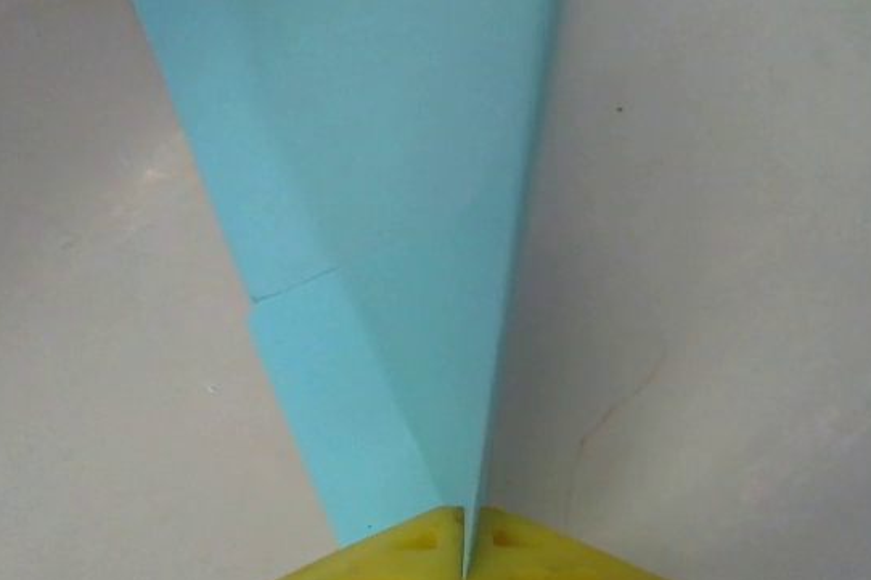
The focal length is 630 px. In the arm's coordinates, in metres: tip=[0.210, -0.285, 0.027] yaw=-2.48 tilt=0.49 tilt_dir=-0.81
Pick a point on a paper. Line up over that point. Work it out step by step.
Paper: at (352, 66)
Where the gripper would land: (470, 517)
Error right in the image ≈ -0.018 m
Error up in the image ≈ 0.076 m
Image right, in the arm's axes = (cos(yaw), sin(yaw)) = (cos(-2.48), sin(-2.48)) = (-0.789, -0.614)
Image up, in the arm's axes = (-sin(yaw), cos(yaw)) = (0.614, -0.789)
Move = error right × image right + error up × image up = -0.018 × (-0.789, -0.614) + 0.076 × (0.614, -0.789) = (0.061, -0.049) m
Goal = tip + move = (0.210, -0.285) + (0.061, -0.049) = (0.271, -0.334) m
Length of the move = √(0.061² + (-0.049)²) = 0.078 m
Lined up before the move (within 0.02 m)? 0.078 ≥ 0.02, so no
